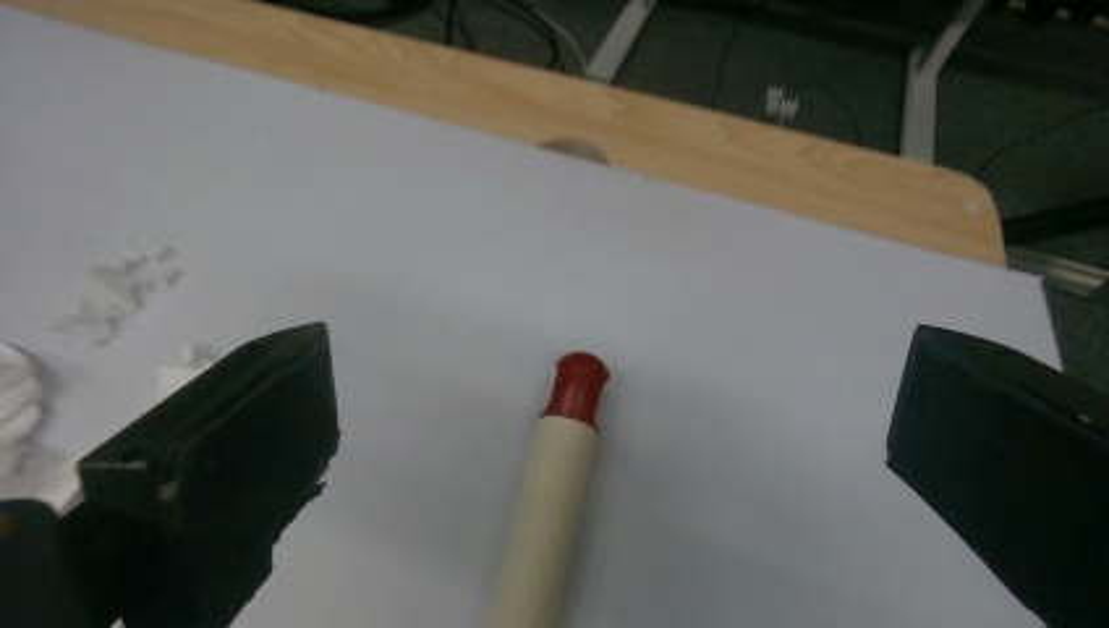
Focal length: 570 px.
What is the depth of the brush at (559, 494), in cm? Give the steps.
Real size ≈ 2.3 cm
Edge pixels: (520, 485), (584, 500)
Size in pixels = √((584 − 520)² + (500 − 485)²) = 66 px
Distance from the camera = focal length × real size / size in pixels = 570 × 2.3 / 66 = 19.9 cm
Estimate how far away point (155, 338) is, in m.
0.24
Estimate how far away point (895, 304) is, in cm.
26.8
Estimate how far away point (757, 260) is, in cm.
27.9
